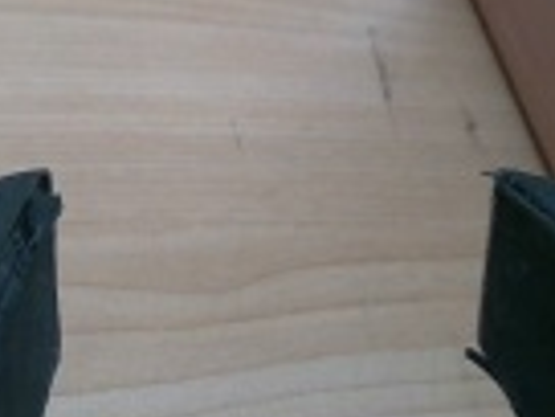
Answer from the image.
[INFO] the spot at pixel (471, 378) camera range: 7.7 inches.
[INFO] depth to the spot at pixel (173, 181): 8.4 inches.
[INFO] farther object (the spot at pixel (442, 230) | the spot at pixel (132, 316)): The spot at pixel (442, 230).
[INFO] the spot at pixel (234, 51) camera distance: 9.7 inches.
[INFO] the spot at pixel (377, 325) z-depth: 7.8 inches.
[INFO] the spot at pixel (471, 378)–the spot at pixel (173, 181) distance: 3.2 inches.
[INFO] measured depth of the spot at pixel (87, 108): 8.8 inches.
